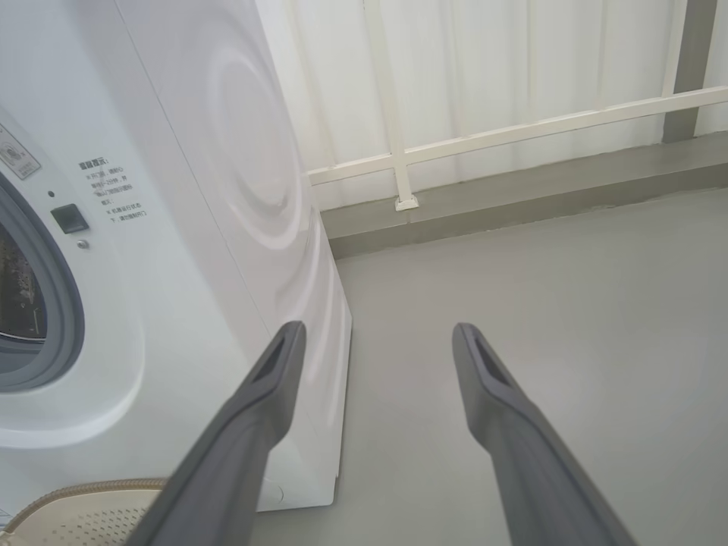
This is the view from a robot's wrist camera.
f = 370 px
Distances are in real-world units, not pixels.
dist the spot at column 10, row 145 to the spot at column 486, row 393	0.375 m
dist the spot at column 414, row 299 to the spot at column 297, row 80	0.732 m
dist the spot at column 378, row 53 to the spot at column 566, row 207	0.673 m
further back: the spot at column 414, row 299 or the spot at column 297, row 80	the spot at column 297, row 80
